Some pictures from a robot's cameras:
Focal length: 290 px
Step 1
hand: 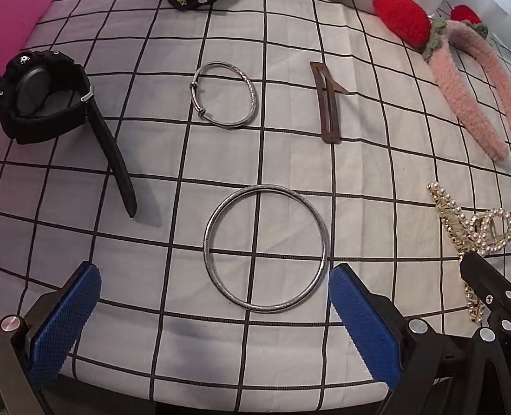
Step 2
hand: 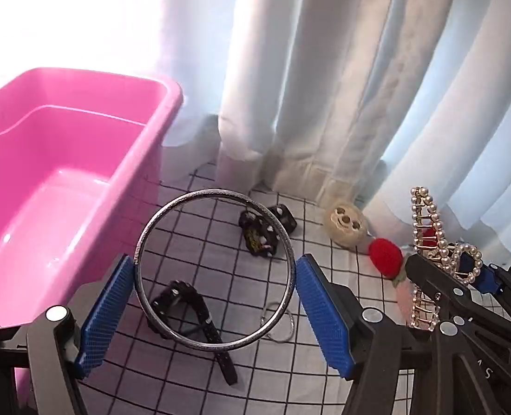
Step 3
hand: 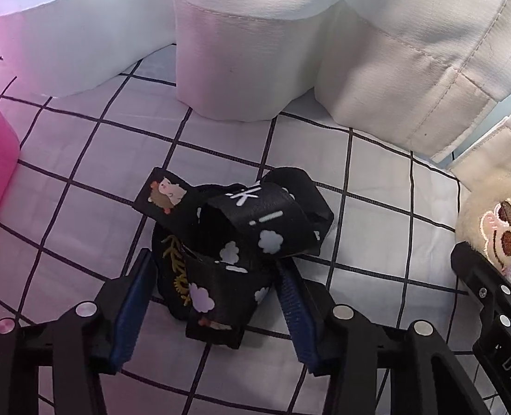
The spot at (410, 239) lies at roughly 15.3 cm from the camera.
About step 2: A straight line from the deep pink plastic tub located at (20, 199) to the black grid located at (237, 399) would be 40.5 cm long.
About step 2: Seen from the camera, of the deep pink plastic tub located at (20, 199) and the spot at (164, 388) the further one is the deep pink plastic tub located at (20, 199).
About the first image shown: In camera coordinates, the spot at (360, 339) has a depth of 8.6 cm.
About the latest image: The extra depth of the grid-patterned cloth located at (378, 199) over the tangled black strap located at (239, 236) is 5.3 cm.
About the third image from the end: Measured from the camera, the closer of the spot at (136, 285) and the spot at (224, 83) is the spot at (136, 285).
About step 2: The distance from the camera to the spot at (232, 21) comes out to 28.9 cm.
